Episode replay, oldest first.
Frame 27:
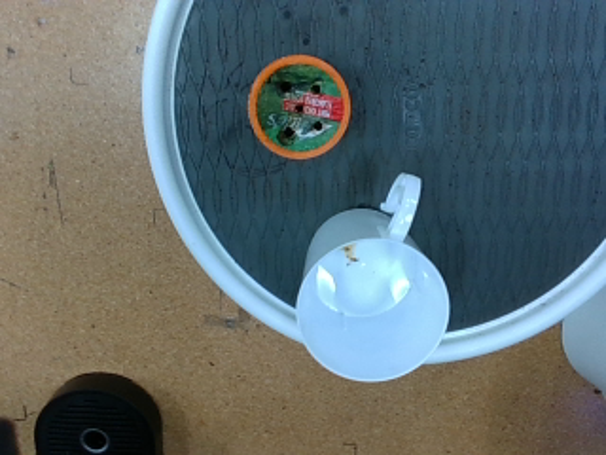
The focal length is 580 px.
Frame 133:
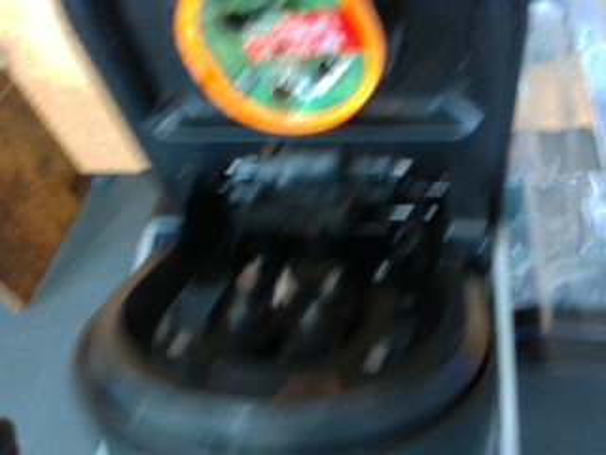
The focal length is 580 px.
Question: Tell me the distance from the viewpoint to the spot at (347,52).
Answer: 142 mm

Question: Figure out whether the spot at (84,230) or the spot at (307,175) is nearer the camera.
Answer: the spot at (307,175)

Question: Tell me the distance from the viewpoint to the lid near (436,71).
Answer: 159 mm

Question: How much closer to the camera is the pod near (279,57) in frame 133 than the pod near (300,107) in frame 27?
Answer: 144 mm

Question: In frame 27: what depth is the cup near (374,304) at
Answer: 345 mm

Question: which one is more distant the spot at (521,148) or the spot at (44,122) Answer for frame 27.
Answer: the spot at (44,122)

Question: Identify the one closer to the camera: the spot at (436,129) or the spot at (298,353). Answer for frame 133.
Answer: the spot at (298,353)

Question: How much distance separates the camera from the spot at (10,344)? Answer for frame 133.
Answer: 527 mm

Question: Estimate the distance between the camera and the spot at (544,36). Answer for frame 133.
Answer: 352 mm

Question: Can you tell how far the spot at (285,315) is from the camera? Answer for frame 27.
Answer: 357 mm

